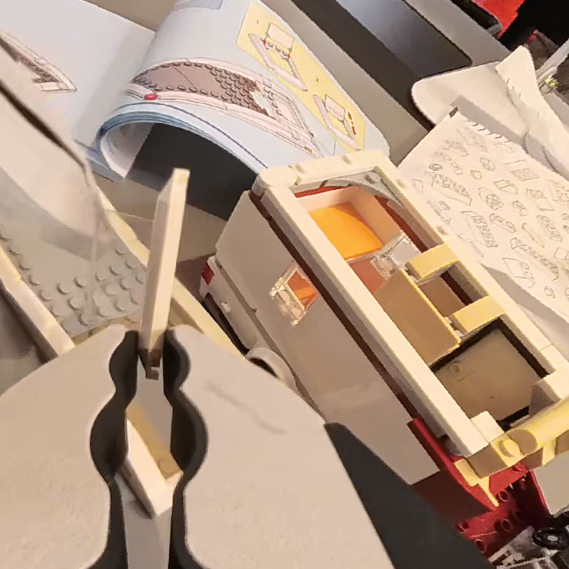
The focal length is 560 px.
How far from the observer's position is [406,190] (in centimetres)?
23.5

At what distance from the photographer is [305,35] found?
1.434 ft

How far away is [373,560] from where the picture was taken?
7.2 centimetres

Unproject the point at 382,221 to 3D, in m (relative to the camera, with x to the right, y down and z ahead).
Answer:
(0.034, -0.022, 0.240)

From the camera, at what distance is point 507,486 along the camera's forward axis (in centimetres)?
19.8

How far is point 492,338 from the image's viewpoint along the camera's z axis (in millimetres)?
218

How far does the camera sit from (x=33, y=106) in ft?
0.45

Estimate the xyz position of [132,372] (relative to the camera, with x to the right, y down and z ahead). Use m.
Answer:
(-0.035, 0.020, 0.120)

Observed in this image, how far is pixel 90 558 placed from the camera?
63 millimetres

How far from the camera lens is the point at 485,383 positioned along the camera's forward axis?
0.23 metres

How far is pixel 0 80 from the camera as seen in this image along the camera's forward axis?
13.1 centimetres

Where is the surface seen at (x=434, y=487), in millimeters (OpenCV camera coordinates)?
(43, 63, 177)
